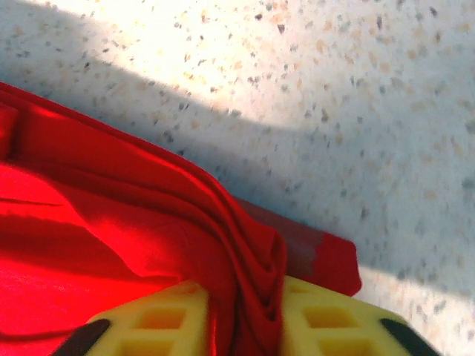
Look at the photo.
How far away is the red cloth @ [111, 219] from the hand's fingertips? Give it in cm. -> 4.7 cm
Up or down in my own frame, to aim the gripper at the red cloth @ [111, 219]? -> up
